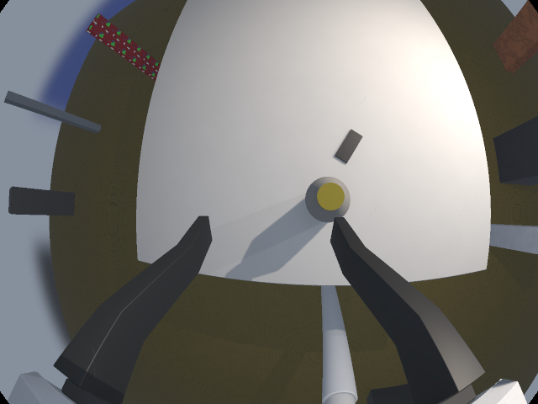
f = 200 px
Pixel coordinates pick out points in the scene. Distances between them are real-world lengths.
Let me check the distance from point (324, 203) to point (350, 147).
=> 0.20 meters
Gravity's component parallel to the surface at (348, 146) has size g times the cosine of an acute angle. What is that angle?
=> 90°
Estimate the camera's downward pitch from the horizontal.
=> 77°
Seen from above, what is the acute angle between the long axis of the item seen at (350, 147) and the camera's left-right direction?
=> 56°
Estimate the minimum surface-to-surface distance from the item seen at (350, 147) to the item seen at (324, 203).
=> 0.06 meters
